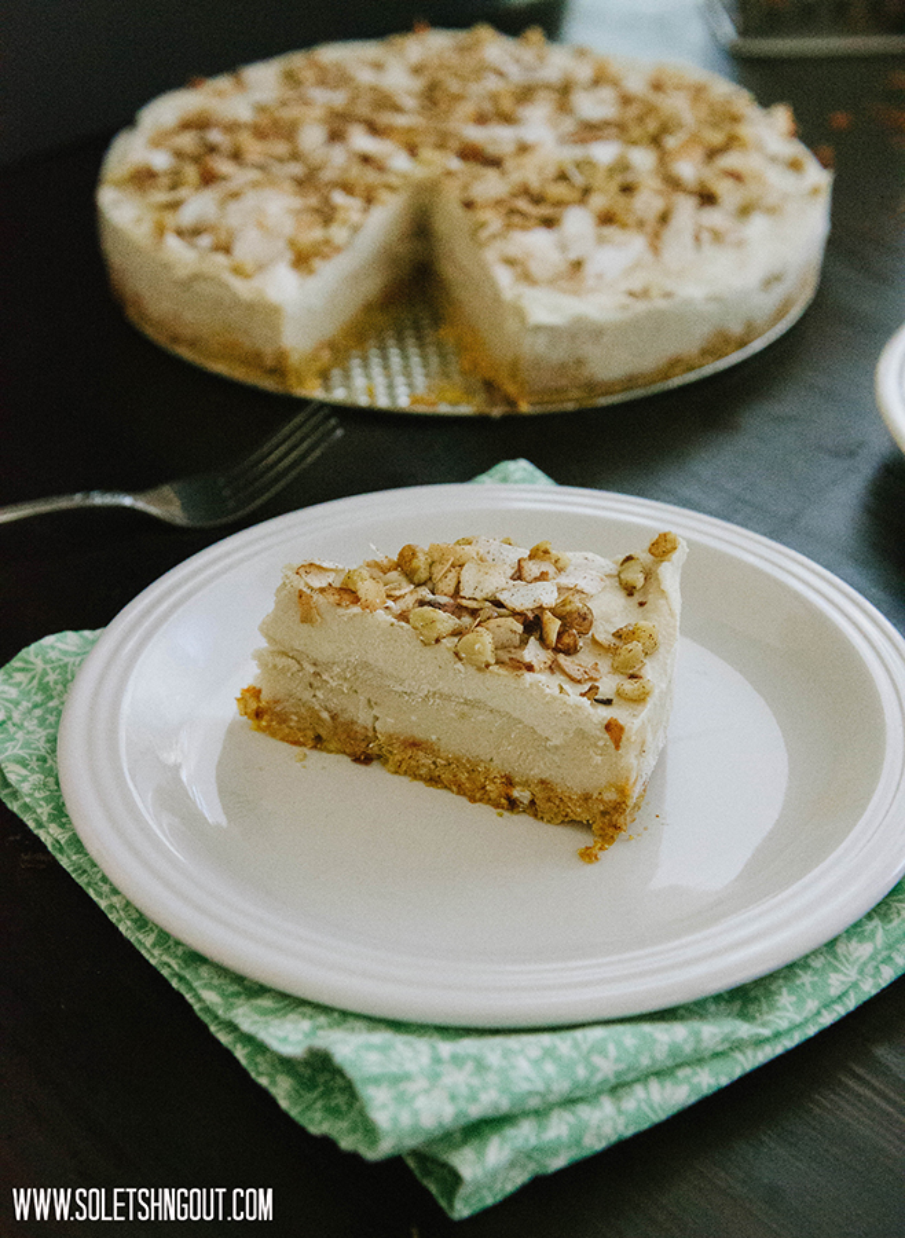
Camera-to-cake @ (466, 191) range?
651 mm.
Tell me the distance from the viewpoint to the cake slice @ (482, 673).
459 mm.
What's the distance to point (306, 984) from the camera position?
411 mm.
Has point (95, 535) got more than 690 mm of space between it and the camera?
No.
